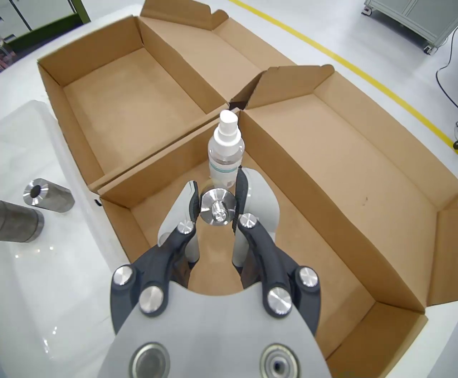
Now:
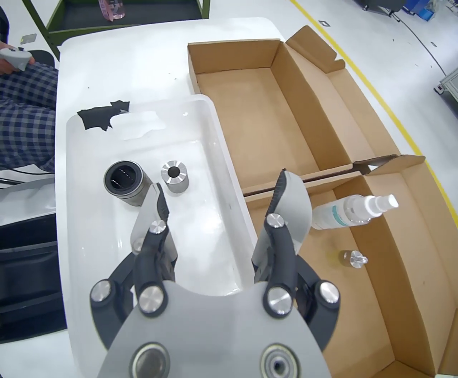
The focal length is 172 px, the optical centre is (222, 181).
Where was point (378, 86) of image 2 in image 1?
[307, 32]
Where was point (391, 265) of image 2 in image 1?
[313, 196]
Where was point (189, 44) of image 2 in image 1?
[38, 60]
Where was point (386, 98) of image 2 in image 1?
[319, 40]
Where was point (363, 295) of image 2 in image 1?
[304, 241]
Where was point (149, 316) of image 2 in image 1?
on the gripper
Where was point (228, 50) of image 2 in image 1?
[83, 47]
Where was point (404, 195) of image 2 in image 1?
[319, 116]
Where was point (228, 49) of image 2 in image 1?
[82, 47]
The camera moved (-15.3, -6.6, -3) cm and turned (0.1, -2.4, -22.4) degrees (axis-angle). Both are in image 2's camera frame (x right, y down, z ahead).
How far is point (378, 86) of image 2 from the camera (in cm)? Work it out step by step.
Match in image 1: (307, 32)
Lens distortion: too large to triangulate
Depth by eye ≈ 144.3 cm
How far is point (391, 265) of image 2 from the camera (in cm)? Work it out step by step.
Match in image 1: (313, 196)
Lens distortion: too large to triangulate
Depth by eye ≈ 23.5 cm
